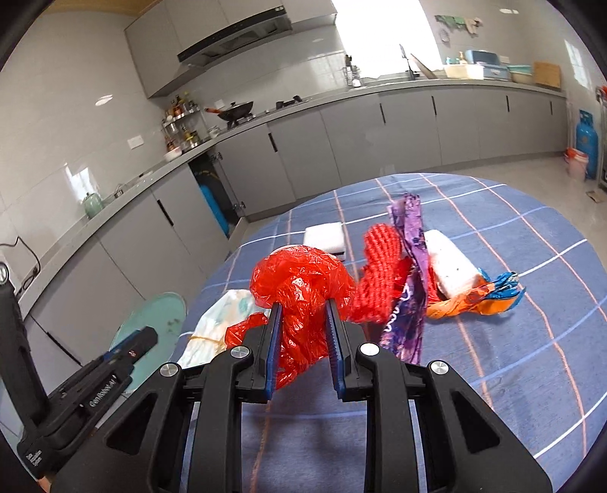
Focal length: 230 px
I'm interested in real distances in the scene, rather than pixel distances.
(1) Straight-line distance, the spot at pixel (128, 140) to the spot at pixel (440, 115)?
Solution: 2.4 m
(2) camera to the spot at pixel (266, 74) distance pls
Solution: 1.7 m
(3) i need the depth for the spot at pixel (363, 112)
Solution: 1.4 m
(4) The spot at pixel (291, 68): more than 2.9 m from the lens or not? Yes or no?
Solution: No
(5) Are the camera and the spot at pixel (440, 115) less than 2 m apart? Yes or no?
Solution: Yes
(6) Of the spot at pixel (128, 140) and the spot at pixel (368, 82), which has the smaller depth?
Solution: The spot at pixel (128, 140)
